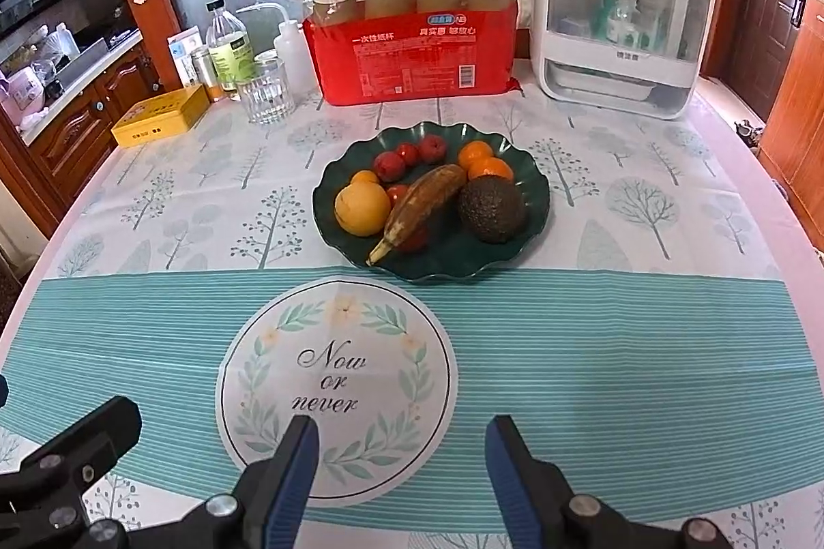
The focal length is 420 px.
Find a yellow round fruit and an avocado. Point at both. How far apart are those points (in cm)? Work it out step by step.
Yellow round fruit: pixel (361, 209), depth ≈ 37.1 cm
Avocado: pixel (492, 209), depth ≈ 34.5 cm
Gap in the image plane ≈ 11.5 cm
Depth gap = 37.1 - 34.5 = 2.6 cm
Straight-line distance = √(gap in the image plane² + depth gap²) = √(11.5² + 2.6²) = 11.8 cm
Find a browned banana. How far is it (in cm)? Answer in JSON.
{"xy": [421, 206], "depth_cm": 33.3}
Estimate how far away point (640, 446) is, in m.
0.272
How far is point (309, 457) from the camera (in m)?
0.111
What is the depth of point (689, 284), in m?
0.343
